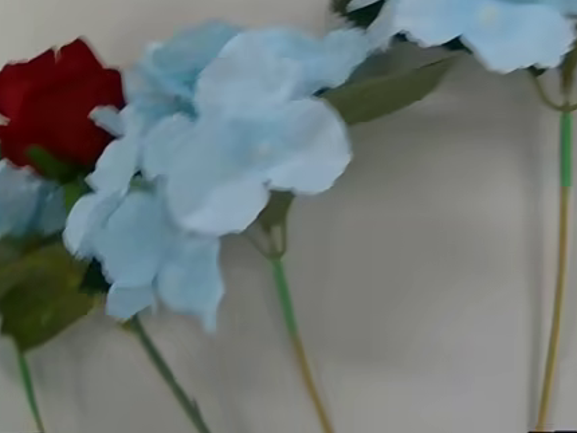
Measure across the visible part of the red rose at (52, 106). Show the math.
Physical size ≈ 6.5 cm
Edge pixels: (9, 159), (94, 56)
Size in the image = sqrt((94 - 9)^2 + (159 - 56)^2) = 134 px
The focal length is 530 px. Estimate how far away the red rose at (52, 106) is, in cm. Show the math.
Distance from the camera = focal length * physical size / size in the image = 530 * 6.5 / 134 = 25.7 cm
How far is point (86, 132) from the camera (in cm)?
25.3
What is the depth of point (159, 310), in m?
0.31
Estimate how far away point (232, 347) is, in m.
0.29
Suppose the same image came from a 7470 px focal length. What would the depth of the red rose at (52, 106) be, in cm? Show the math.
Distance from the camera = focal length * physical size / size in the image = 7470 * 6.5 / 134 = 362.4 cm
